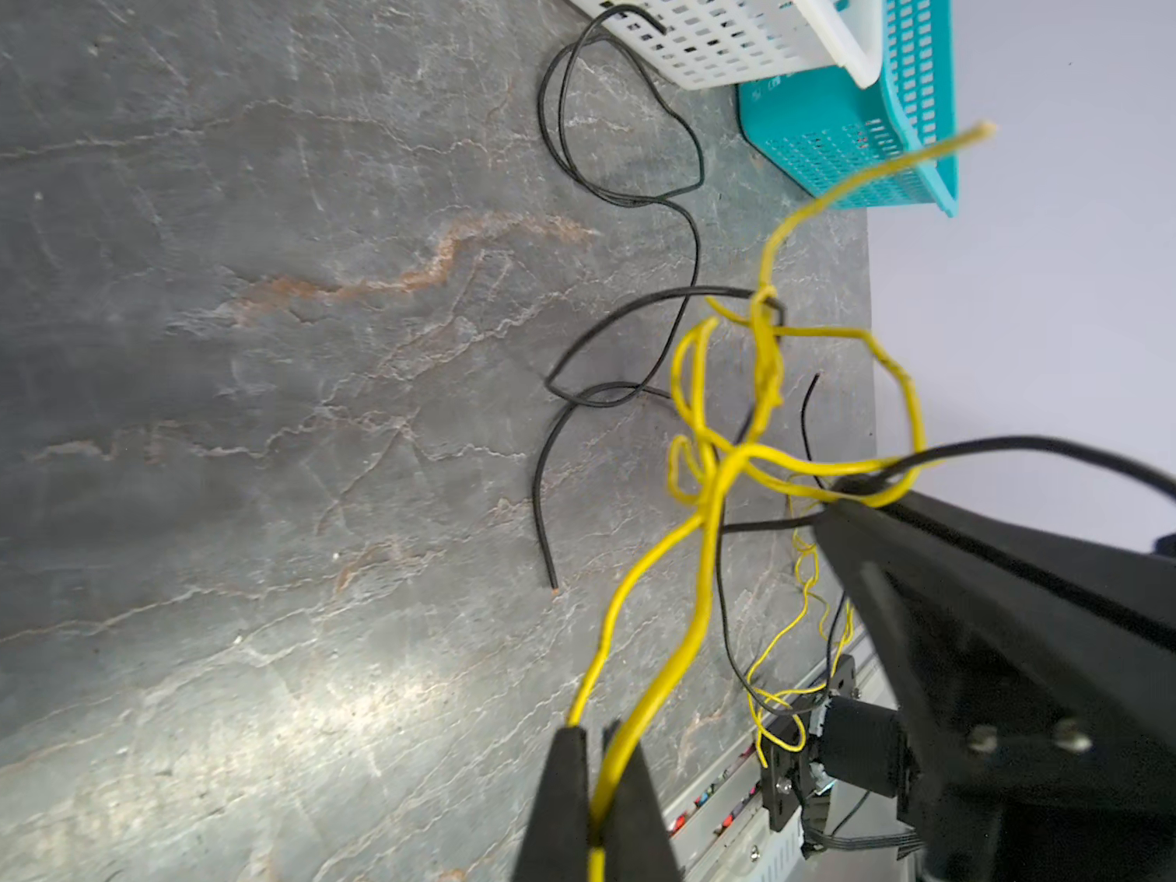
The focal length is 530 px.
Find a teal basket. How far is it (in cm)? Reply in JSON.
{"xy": [824, 127], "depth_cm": 35.6}
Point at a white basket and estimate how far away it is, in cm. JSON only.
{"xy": [731, 40], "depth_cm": 26.6}
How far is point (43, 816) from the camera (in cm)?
12.4
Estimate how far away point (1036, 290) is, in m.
0.586
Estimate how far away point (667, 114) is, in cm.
32.3
